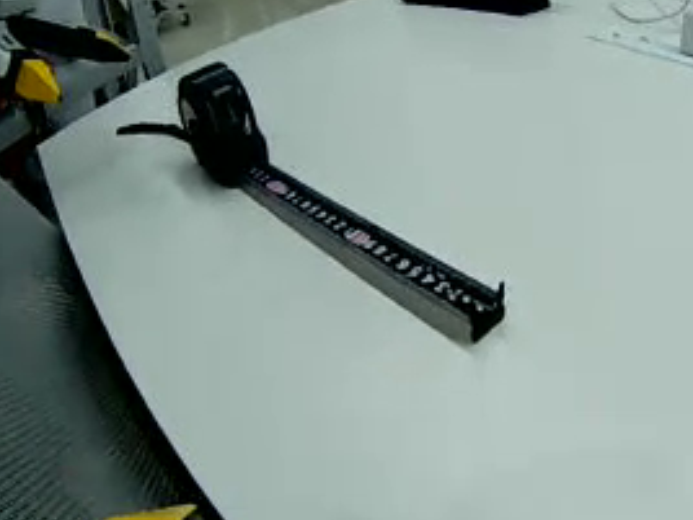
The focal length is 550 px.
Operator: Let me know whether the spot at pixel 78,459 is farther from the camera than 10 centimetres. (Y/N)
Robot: Y
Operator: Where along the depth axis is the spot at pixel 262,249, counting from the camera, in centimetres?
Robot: Somewhere near 35.8 centimetres.
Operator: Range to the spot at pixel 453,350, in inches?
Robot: It's about 10.3 inches away.
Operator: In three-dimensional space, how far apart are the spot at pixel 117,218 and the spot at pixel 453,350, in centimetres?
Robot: Estimated: 31.7 centimetres.
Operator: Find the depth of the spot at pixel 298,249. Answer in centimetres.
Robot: Somewhere near 34.9 centimetres.
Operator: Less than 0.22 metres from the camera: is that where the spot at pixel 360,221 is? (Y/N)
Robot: N
